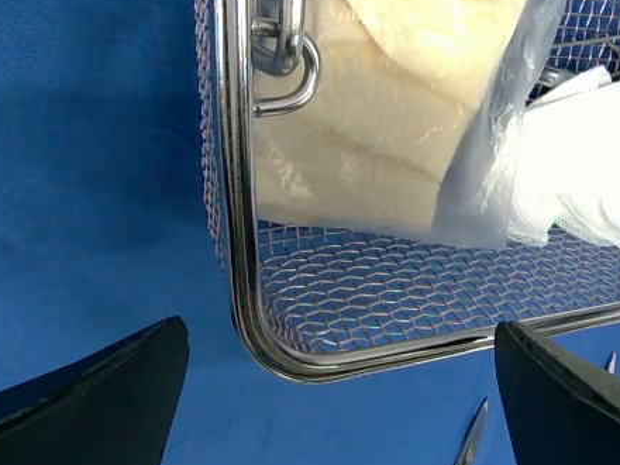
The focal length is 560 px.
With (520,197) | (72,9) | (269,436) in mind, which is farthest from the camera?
(269,436)

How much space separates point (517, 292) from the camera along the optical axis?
0.179 metres

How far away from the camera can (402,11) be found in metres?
0.145

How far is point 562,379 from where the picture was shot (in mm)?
97

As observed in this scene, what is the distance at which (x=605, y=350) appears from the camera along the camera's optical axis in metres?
0.291

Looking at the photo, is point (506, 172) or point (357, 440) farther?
point (357, 440)

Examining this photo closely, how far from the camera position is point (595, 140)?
0.200m

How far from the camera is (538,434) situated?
109 millimetres

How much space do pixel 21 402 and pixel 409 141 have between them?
0.118m

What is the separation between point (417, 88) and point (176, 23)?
6.8cm

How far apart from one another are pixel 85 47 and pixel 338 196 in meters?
0.078

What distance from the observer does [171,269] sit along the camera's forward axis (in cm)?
18.9

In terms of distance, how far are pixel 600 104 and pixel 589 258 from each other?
0.057 meters

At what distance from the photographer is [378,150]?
16.2 centimetres

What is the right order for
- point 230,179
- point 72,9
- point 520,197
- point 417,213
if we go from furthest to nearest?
point 520,197, point 417,213, point 72,9, point 230,179

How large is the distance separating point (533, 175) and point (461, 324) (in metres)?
0.071

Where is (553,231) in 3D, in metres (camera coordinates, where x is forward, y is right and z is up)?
(0.218, 0.099, 0.000)

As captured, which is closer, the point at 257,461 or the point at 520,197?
the point at 520,197

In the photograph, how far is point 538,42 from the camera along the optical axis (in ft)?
0.567

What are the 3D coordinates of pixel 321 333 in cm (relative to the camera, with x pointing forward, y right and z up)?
(15.0, 0.3, -2.7)

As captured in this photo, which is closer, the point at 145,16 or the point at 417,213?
the point at 145,16

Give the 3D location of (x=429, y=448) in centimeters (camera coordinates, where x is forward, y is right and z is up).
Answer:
(27.7, 6.2, -11.2)

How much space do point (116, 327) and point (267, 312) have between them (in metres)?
0.082
